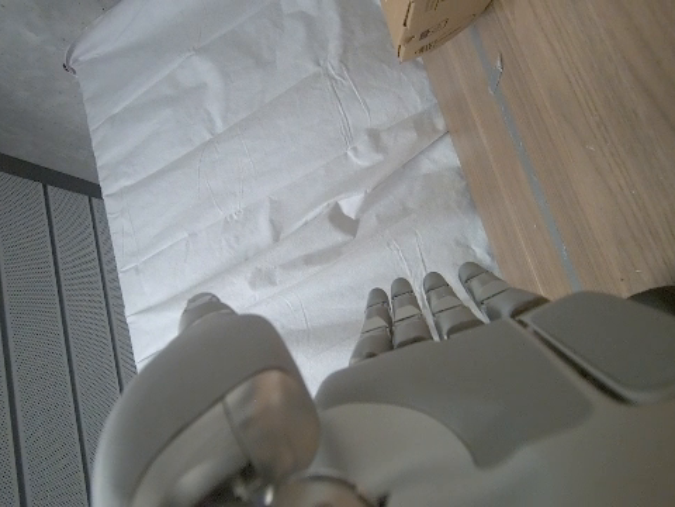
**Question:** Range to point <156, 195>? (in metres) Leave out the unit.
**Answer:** 0.786

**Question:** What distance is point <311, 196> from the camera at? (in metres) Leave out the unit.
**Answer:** 0.689

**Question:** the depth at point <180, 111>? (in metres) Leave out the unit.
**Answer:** 0.800

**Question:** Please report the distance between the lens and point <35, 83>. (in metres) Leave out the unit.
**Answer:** 1.008

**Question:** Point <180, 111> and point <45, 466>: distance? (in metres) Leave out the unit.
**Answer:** 1.206

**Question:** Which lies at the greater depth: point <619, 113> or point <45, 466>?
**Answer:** point <45, 466>

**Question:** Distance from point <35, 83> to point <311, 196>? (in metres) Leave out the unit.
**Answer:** 1.058

